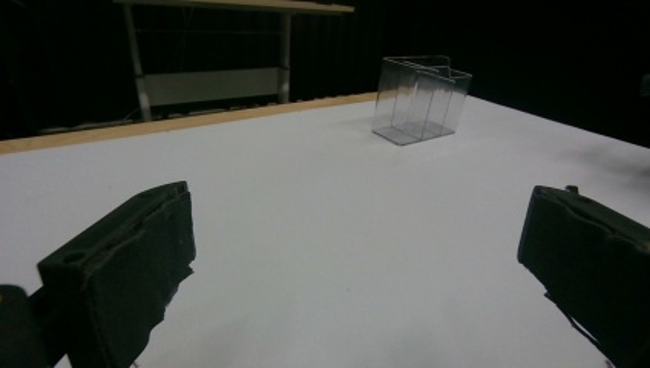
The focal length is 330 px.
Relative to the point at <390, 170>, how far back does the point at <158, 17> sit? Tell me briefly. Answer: Depth difference is 148.2 centimeters.
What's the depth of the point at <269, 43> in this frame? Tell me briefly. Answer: It's about 229.9 centimeters away.
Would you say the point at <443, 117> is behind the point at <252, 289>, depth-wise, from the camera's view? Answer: Yes
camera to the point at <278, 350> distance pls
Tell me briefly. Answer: About 17.8 centimeters.
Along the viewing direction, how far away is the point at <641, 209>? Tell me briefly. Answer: About 35.1 centimeters from the camera.
